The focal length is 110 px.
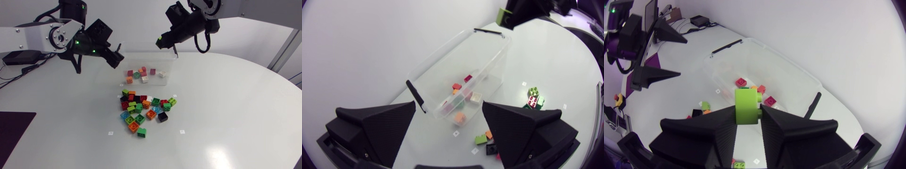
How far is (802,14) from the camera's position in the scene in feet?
1.189

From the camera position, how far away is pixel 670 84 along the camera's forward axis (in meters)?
0.403

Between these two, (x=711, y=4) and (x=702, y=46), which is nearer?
(x=702, y=46)

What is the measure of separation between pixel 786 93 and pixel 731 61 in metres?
0.207

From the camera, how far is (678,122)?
0.041 m

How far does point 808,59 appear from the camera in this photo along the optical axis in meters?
0.464

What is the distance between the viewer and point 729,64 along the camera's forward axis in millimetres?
348

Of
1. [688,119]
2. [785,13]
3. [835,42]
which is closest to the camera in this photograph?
[688,119]

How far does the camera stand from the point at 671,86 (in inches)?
15.70

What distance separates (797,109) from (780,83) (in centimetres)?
11.1

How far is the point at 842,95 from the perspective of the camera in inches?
15.72

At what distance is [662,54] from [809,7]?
2.932 ft

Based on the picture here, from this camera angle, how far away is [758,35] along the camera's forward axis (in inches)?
23.78

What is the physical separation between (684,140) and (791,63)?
0.291 m

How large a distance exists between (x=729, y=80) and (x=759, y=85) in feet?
0.390

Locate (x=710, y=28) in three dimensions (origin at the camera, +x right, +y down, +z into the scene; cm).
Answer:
(-32.8, -42.0, 77.0)

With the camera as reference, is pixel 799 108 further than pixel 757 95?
Yes

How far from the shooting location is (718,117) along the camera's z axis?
0.198 feet

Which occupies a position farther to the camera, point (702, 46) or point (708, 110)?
point (702, 46)

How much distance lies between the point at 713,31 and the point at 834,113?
3.058 ft

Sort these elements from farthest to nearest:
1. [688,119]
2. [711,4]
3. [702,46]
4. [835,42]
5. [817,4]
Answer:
[711,4]
[702,46]
[835,42]
[817,4]
[688,119]

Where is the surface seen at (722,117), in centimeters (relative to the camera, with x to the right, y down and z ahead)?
(-1.8, 2.4, 6.3)

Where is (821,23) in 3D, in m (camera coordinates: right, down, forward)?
(0.289, -0.227, 0.323)
